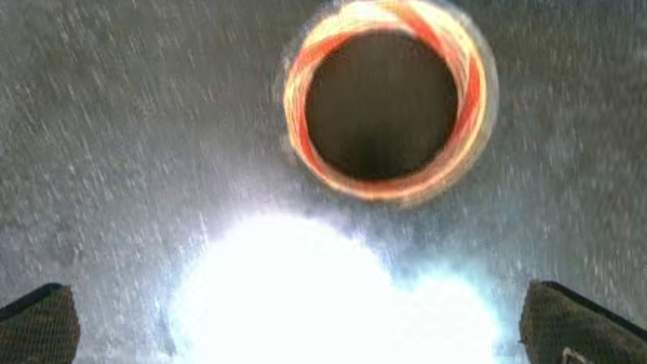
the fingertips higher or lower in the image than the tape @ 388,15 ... lower
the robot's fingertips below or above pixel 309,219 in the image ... below
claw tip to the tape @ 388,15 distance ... 0.148 m
